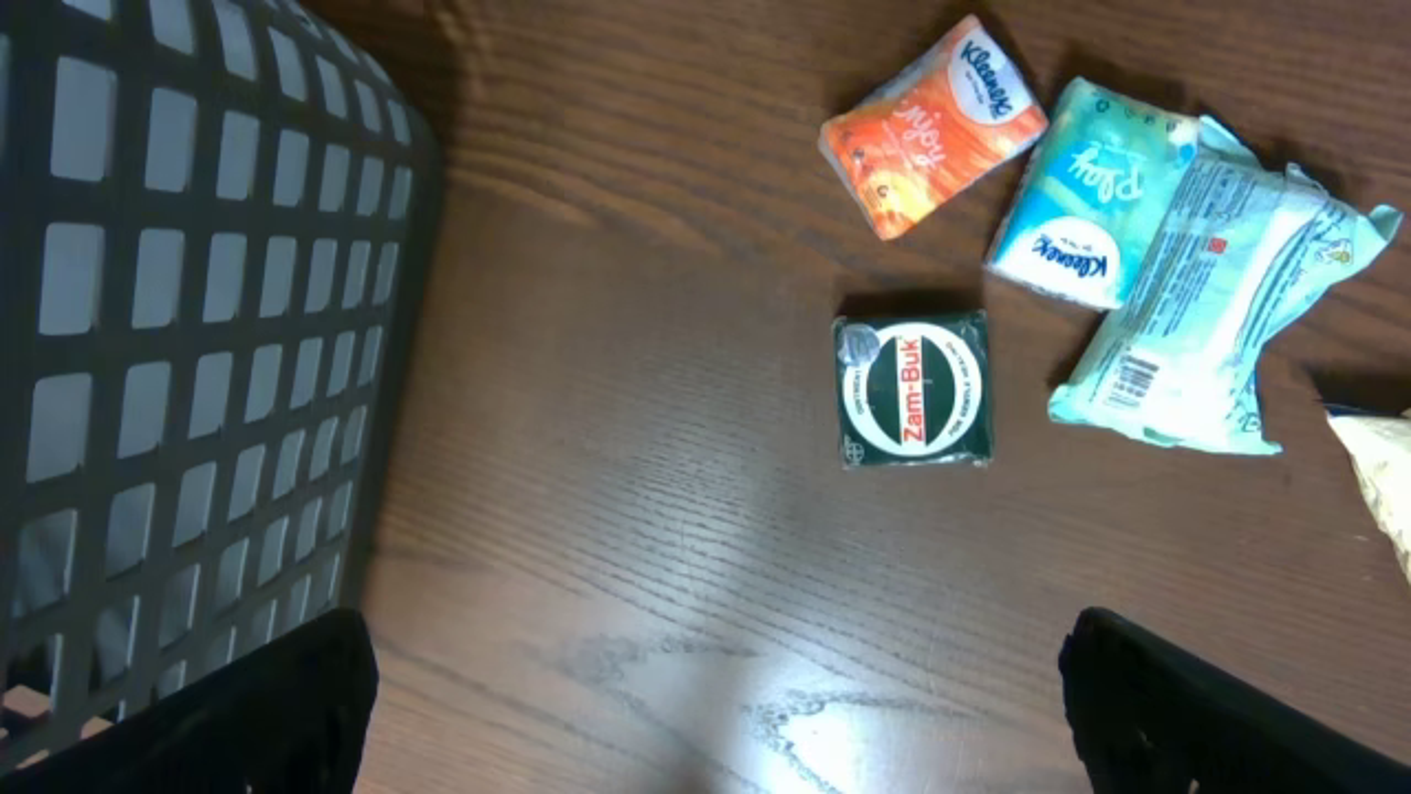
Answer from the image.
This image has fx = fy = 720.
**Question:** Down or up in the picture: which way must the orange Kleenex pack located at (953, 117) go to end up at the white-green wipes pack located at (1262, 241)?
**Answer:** down

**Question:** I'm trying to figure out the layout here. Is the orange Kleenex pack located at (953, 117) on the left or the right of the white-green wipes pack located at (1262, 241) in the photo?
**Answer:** left

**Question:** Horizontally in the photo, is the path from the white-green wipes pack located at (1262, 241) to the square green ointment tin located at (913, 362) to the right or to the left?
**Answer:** left

